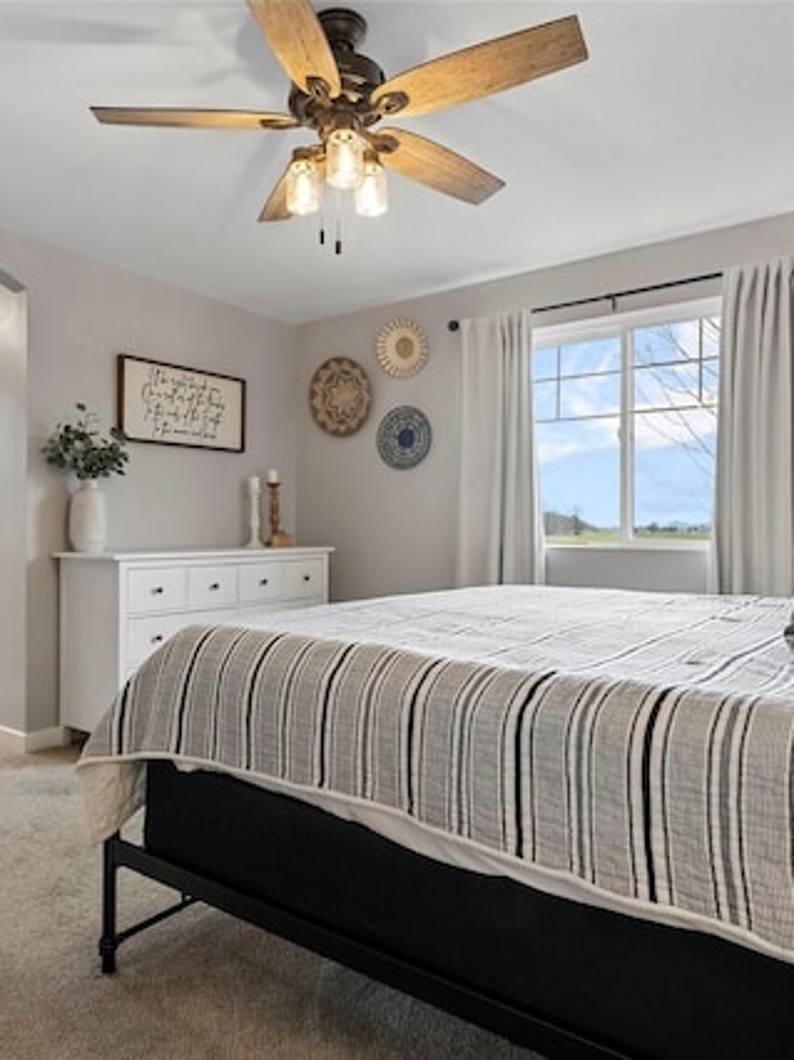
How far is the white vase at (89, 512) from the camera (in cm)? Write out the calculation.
Opposite edges: (86, 478), (86, 554)
Real size ~ 35.7 cm
Size in the image = 554 - 478 = 76 px
Focal length ~ 740 px
Depth = focal length * real size / size in the image = 740 * 35.7 / 76 = 347.6 cm
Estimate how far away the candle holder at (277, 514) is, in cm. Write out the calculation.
Opposite edges: (279, 482), (282, 547)
Real size ~ 40.0 cm
Size in the image = sqrt((282 - 279)**2 + (547 - 482)**2) = 65 px
Depth = focal length * real size / size in the image = 740 * 40.0 / 65 = 455.4 cm
